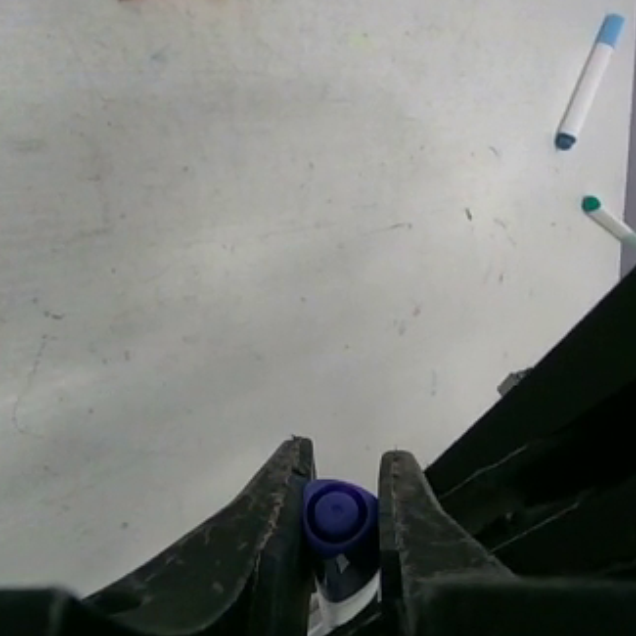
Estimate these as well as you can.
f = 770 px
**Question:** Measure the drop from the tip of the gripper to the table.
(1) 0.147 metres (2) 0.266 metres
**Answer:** 1

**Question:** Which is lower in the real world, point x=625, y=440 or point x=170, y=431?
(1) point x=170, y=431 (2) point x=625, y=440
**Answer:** 1

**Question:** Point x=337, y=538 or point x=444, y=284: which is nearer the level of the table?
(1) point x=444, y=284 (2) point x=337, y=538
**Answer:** 1

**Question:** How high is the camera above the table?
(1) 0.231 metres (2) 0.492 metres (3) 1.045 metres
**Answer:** 1

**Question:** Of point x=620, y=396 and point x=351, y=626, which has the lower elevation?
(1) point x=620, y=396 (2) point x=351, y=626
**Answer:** 2

